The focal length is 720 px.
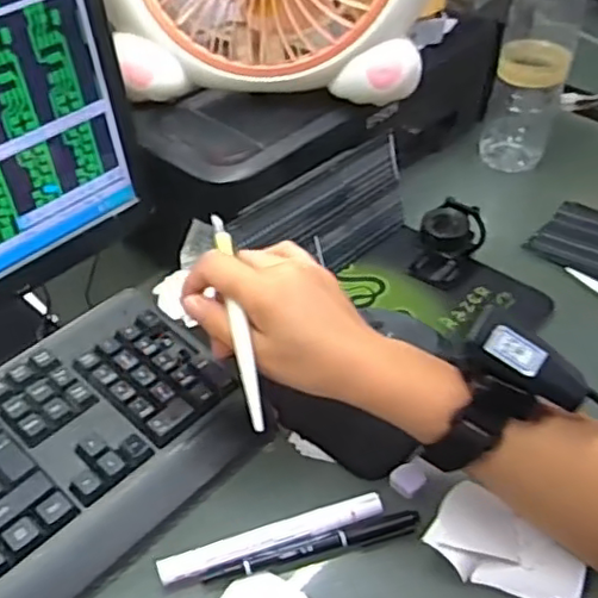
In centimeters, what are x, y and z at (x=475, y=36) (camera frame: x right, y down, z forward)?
(17.1, -25.5, 72.8)

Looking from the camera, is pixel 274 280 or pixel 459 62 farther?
pixel 459 62

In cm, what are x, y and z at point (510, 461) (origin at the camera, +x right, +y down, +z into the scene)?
(11.9, 9.2, 41.2)

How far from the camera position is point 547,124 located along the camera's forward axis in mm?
763

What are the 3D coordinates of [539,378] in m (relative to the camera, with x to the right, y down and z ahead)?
(0.128, 0.043, 0.394)

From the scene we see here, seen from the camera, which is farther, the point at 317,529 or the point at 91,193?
the point at 91,193

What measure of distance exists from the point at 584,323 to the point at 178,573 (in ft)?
1.351

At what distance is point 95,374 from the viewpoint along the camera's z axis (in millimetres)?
490

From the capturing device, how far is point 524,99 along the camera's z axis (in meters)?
0.747

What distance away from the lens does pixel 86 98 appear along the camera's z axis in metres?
0.498

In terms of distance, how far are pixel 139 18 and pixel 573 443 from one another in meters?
0.419

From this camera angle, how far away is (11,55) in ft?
1.465

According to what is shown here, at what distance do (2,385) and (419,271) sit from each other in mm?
363

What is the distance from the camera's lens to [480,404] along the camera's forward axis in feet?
1.326

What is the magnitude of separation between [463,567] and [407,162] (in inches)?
18.47

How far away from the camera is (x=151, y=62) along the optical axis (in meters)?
0.552

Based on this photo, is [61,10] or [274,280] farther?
[61,10]

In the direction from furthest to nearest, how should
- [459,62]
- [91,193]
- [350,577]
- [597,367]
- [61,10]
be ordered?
[459,62]
[597,367]
[91,193]
[61,10]
[350,577]

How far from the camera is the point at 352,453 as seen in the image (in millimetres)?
488

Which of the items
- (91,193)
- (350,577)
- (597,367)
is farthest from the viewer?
(597,367)

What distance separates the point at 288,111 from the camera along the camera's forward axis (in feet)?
1.947

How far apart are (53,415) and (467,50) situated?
53.1 centimetres

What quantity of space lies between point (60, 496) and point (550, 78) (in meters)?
0.590
